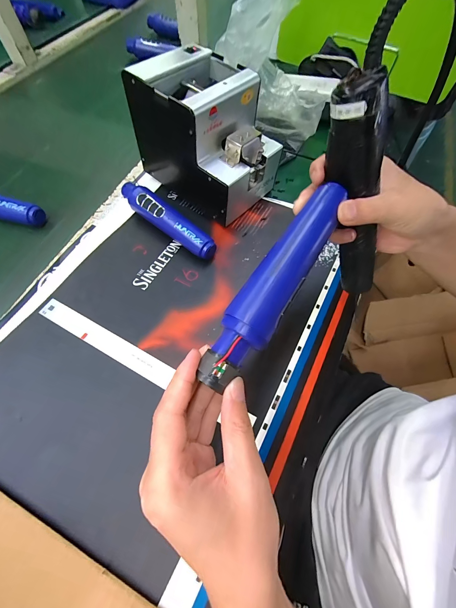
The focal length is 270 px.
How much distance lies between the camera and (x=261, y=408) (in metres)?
0.288

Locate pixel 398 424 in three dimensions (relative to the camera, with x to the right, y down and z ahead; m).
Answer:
(0.223, 0.157, 0.347)

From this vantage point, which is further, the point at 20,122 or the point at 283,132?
the point at 20,122

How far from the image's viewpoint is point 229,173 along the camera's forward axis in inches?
13.93

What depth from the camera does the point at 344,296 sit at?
0.336m

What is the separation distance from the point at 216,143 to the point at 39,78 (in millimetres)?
545

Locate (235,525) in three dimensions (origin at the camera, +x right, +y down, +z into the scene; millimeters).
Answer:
(4, 122, 145)

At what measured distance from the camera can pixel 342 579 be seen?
32.5 centimetres

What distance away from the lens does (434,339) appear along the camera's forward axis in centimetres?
104.0

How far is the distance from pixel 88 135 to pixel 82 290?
351 mm

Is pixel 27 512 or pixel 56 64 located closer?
pixel 27 512

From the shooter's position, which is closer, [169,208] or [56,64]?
[169,208]

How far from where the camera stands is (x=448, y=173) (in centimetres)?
153.3

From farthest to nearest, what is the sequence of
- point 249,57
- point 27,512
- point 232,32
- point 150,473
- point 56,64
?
point 56,64 > point 249,57 > point 232,32 > point 27,512 > point 150,473

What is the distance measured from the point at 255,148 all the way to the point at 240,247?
0.132 m

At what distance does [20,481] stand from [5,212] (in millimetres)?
358

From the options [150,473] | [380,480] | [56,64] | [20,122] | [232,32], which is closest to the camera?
[150,473]

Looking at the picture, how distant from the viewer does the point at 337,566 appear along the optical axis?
1.091 feet

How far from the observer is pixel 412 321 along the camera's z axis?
39.75 inches

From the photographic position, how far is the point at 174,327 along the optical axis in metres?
0.330

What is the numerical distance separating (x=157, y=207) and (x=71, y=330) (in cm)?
19.9

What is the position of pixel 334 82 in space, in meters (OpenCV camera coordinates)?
(0.219, -0.456, 0.546)

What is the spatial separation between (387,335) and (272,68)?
0.951m
